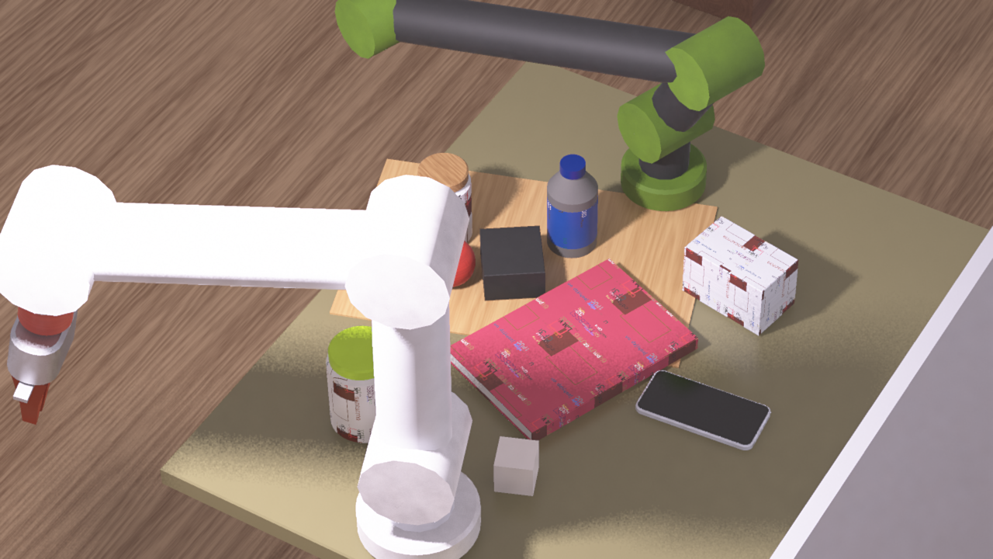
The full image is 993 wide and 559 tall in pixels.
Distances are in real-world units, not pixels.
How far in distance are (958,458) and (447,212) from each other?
2.826ft

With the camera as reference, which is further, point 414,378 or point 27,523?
point 27,523

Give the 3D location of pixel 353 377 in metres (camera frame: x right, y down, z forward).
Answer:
(-0.155, 0.106, 2.923)

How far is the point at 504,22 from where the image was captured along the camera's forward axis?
10.292 ft

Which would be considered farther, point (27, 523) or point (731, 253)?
point (27, 523)

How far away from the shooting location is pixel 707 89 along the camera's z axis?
3.030m

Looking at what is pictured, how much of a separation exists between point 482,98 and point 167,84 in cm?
54.4

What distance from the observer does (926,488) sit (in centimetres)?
307.9

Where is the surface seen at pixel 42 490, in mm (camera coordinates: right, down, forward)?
(-672, 311, 3992)

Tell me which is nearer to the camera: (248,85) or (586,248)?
(586,248)

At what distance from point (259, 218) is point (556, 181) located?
0.603 meters

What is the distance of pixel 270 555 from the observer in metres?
3.899

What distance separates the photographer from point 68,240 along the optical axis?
2631mm

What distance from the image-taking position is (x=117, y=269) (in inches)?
104.23

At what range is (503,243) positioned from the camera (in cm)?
315.7

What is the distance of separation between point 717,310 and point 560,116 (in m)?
0.386

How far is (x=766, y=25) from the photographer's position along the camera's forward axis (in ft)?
15.498
